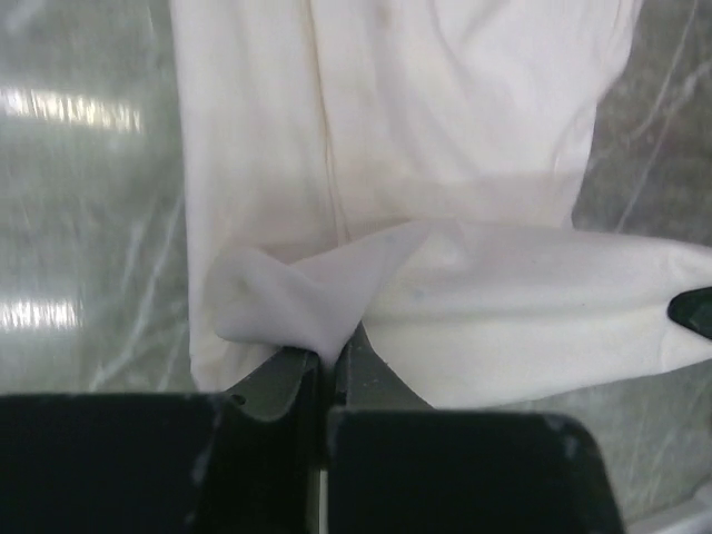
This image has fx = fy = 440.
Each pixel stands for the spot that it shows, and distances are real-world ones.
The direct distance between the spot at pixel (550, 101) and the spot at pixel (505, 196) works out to 6 cm.
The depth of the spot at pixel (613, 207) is 33 cm.
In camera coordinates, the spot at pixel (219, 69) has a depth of 19 cm.
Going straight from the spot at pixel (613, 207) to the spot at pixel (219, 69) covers 29 cm.
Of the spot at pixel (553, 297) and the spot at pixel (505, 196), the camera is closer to the spot at pixel (553, 297).
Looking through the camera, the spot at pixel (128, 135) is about 19 cm away.
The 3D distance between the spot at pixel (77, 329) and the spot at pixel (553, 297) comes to 21 cm.
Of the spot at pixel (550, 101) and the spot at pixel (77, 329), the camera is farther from the spot at pixel (550, 101).
